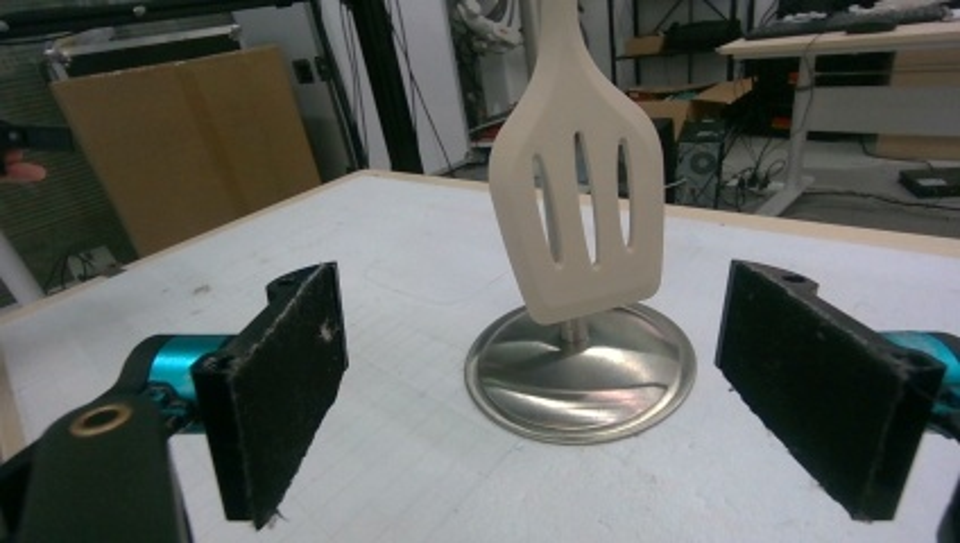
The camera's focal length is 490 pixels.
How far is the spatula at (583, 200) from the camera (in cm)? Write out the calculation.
Real span ≈ 12.5 cm
Edges: (538, 42), (614, 305)
Apparent span = sqrt((614 - 538)^2 + (305 - 42)^2) = 274 px
Depth = focal length * real span / apparent span = 490 * 12.5 / 274 = 22.4 cm
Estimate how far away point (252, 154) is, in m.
1.961
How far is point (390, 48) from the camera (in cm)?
151.4
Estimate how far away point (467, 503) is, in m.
0.244
